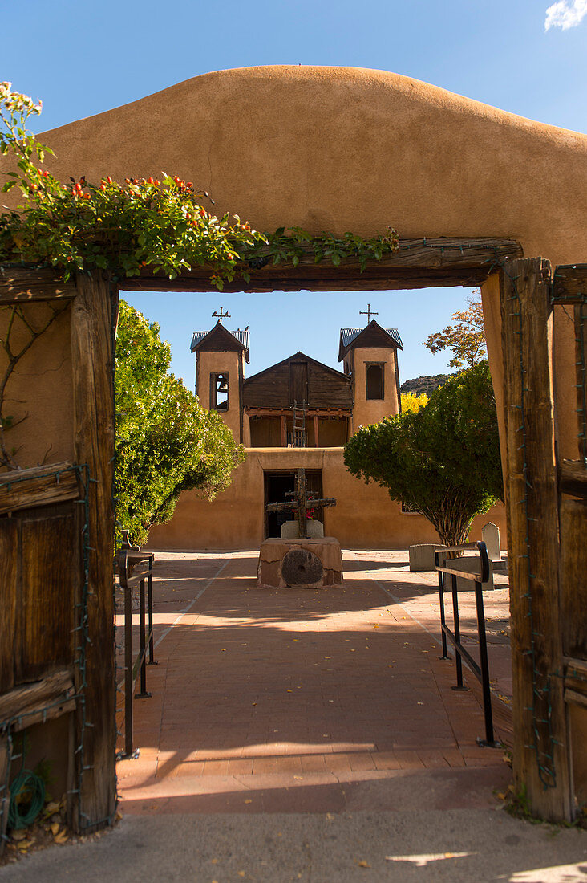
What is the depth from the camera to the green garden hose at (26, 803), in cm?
316.6
